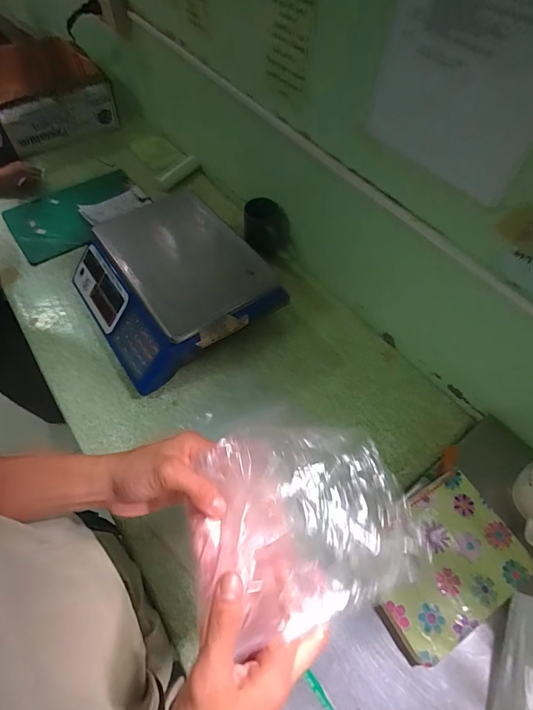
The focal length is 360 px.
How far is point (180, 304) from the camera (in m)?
0.649
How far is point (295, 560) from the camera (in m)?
0.327
